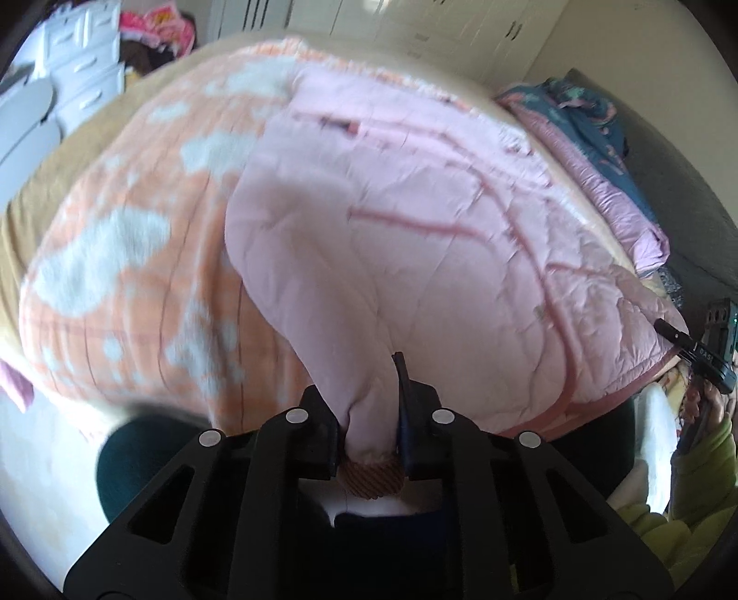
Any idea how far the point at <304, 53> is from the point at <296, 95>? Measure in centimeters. 49.5 centimetres
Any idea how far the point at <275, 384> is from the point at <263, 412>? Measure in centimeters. 1.8 centimetres
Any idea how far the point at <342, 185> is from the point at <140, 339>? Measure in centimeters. 19.8 centimetres
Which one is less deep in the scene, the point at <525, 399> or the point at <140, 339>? the point at <140, 339>
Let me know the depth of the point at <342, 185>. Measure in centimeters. 23.4 centimetres
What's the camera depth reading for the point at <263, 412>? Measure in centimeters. 13.6 centimetres
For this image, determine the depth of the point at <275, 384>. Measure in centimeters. 14.0 centimetres
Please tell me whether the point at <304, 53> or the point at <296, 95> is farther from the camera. the point at <304, 53>
